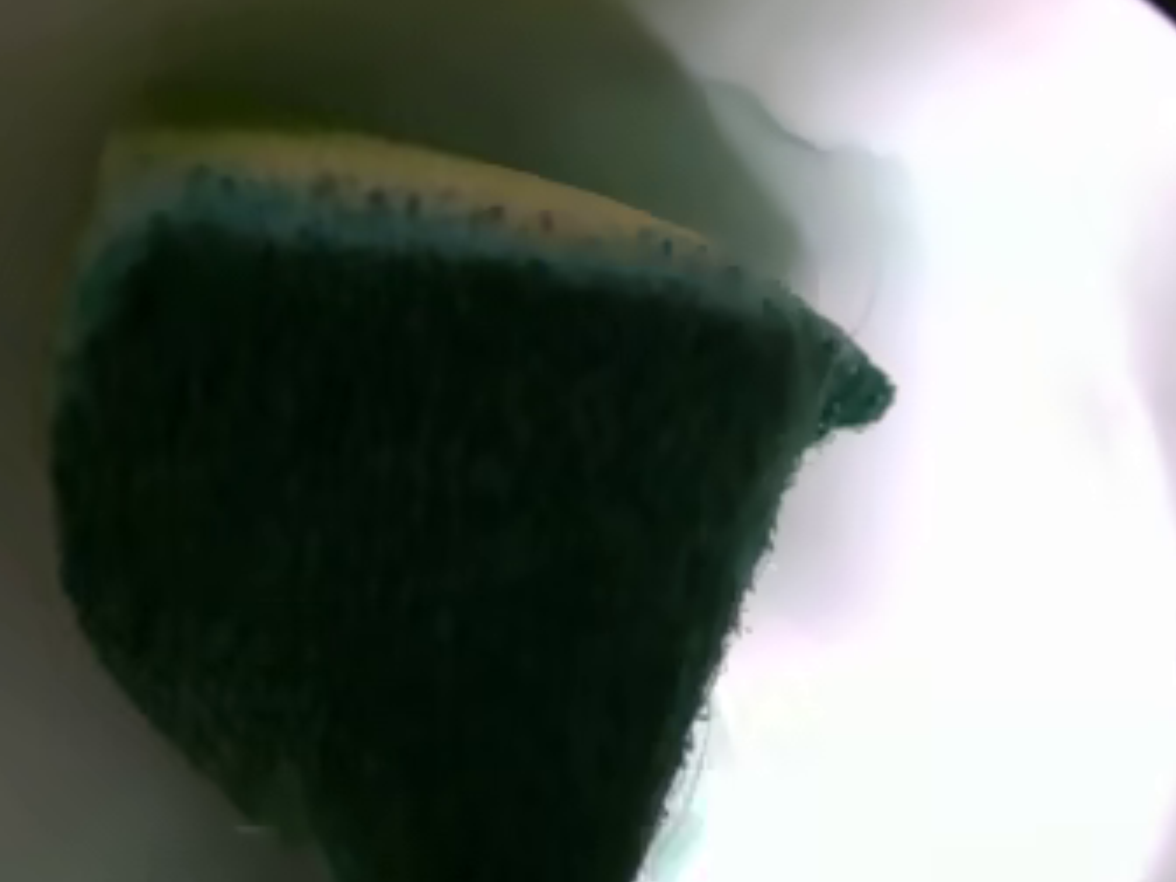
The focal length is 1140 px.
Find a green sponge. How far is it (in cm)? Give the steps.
Location: (449, 411)
Edge pixels: (53, 418), (687, 730)
Apparent span = sqrt((687 - 53)^2 + (730 - 418)^2) = 707 px
True span: about 4.5 cm
Distance = focal length * true span / apparent span = 1140 * 4.5 / 707 = 7.3 cm
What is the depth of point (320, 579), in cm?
7.0
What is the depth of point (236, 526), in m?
0.070
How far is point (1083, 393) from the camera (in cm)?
10.4
